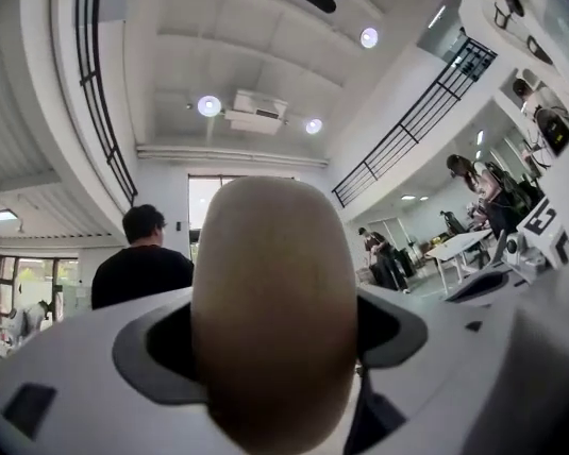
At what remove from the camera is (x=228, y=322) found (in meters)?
0.077

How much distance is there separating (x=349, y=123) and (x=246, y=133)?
10.619 ft

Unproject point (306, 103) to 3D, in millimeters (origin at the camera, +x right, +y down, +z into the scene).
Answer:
(734, -3769, 4074)

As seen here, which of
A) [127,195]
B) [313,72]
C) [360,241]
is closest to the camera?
[127,195]

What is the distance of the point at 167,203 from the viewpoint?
294.0 centimetres

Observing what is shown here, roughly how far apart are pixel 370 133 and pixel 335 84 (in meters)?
1.824

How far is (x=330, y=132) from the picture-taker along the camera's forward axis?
4.887 metres

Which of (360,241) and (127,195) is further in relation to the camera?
(360,241)

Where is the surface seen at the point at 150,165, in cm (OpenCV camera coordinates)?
(-325.6, -144.8, 299.3)

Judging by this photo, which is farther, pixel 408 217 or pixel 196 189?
pixel 408 217

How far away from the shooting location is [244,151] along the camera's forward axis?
3.912 meters

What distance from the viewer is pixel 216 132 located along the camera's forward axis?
392.2cm

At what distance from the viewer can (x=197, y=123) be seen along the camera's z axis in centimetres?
348.4

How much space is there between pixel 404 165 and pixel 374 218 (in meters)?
2.854

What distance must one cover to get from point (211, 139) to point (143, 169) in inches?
78.57

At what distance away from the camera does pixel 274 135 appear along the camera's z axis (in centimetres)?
477.7

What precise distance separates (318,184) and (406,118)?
318.5 cm

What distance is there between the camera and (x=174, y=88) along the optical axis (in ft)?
8.045

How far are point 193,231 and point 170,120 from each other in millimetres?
3033

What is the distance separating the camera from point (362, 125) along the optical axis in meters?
3.893

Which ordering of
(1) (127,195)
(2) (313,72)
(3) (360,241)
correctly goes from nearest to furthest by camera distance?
(1) (127,195)
(2) (313,72)
(3) (360,241)

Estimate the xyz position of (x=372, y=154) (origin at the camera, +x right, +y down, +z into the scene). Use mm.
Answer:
(2474, -1963, 3889)

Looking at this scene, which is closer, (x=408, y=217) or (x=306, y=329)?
(x=306, y=329)
